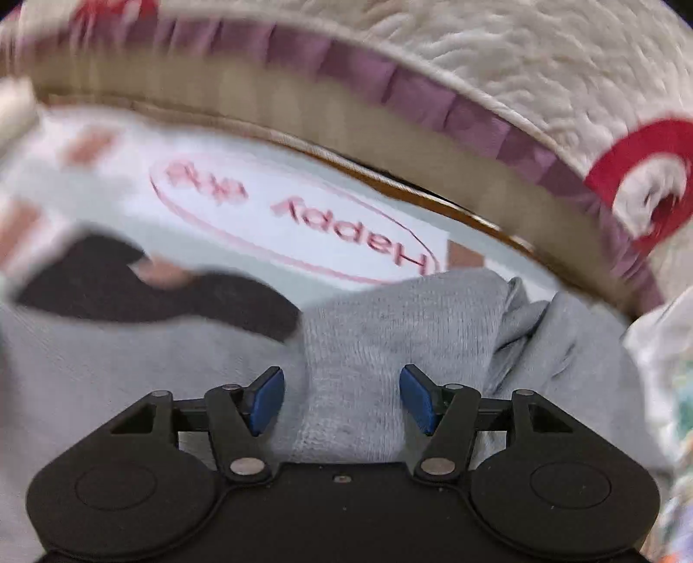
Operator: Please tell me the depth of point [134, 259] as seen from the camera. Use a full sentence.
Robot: Point [134, 259] is at a depth of 20.4 cm.
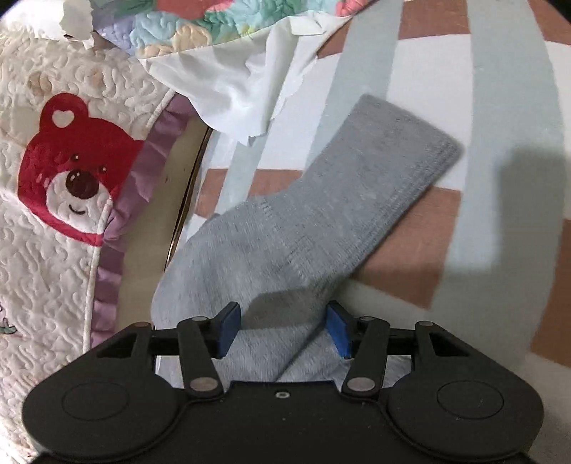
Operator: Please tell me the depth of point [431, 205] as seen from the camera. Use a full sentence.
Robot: Point [431, 205] is at a depth of 12.3 cm.
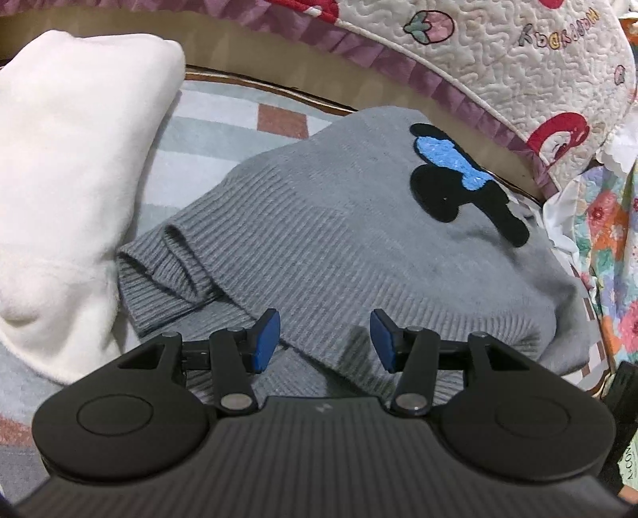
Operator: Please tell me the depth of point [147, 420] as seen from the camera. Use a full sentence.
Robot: Point [147, 420] is at a depth of 4.8 cm.
